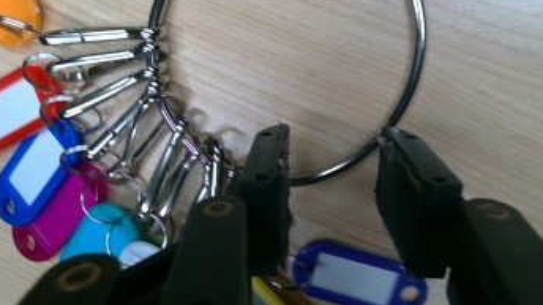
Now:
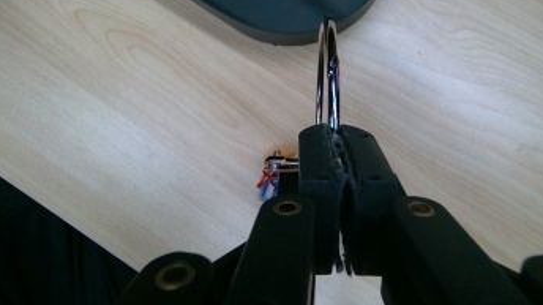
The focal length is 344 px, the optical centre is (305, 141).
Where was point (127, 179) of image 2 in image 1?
out of view
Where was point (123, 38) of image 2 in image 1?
out of view
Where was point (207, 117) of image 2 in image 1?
out of view
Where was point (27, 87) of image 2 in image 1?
out of view
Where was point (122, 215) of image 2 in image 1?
out of view
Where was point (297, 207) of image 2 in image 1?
on the gripper
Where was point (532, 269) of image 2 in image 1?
on the gripper
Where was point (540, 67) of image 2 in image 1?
out of view
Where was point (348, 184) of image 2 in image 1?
on the gripper
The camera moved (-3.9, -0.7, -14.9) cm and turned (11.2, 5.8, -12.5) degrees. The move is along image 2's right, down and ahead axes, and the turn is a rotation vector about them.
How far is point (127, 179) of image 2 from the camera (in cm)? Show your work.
Match in image 1: out of view, so can't triangulate
Estimated depth: about 26.2 cm
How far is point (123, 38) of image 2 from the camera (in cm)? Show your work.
Match in image 1: out of view, so can't triangulate
Estimated depth: about 26.3 cm
